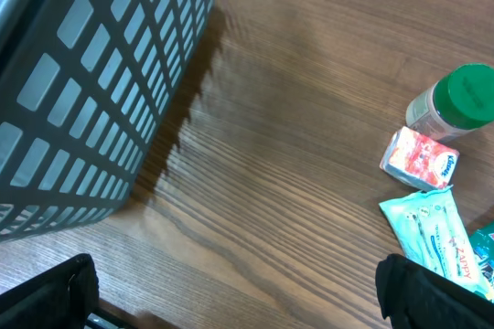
Q1. Along the gripper's pointing direction, would the teal packet at (422,215) lie beyond a 10 cm advance?
A1. yes

Q2. The teal packet at (422,215): left or right of the hand?
A2. right

